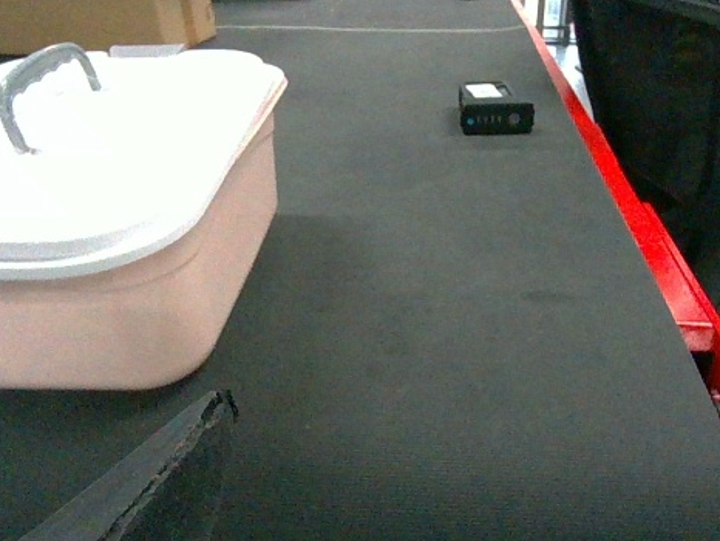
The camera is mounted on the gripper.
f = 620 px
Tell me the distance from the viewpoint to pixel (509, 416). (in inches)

Approx. 15.5 inches.

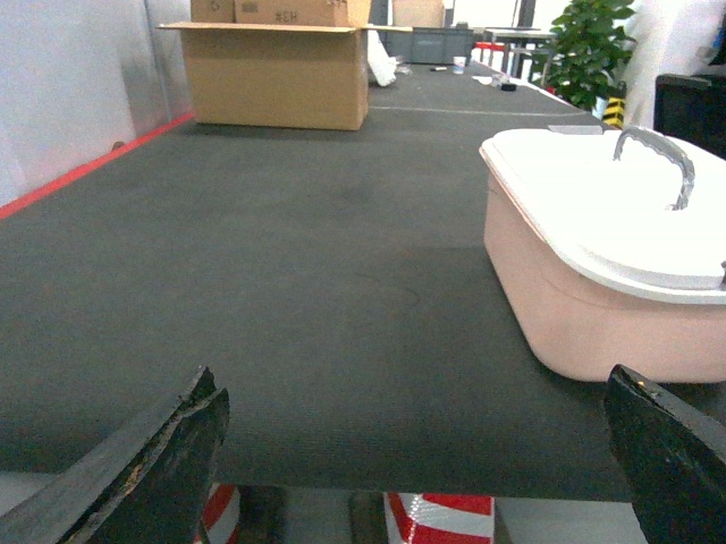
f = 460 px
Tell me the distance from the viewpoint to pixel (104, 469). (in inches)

Approx. 2.7 inches.

